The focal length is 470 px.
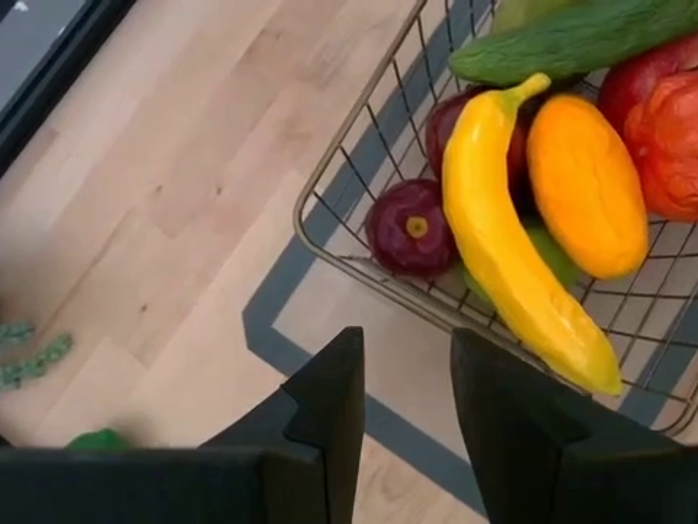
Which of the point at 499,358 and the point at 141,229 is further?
the point at 141,229

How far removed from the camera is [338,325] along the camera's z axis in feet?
1.181

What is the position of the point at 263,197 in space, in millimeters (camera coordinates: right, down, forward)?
(-68, -52, 379)

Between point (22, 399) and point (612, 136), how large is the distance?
0.461 m

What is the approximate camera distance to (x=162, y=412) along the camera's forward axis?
1.199ft

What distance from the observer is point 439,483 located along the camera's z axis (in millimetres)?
337

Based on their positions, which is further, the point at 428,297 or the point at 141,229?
the point at 141,229

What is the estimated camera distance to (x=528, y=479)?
0.064 meters

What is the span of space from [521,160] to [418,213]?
7.0 centimetres

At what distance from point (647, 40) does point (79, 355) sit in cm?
45.5

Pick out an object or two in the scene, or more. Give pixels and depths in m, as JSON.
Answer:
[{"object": "orange fruit", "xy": [589, 184], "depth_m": 0.242}, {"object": "cucumber", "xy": [578, 35], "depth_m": 0.271}, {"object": "yellow banana", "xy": [519, 255], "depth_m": 0.249}, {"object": "dark red fruit", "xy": [412, 226], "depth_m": 0.284}]

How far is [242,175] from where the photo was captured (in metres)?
0.384

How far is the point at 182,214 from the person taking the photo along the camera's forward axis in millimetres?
385

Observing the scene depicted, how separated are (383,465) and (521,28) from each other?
1.007ft

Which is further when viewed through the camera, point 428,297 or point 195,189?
point 195,189

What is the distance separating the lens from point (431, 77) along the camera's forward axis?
37.6 cm

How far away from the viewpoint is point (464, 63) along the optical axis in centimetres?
28.3

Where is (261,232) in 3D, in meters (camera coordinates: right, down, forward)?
(-0.070, -0.024, 0.376)
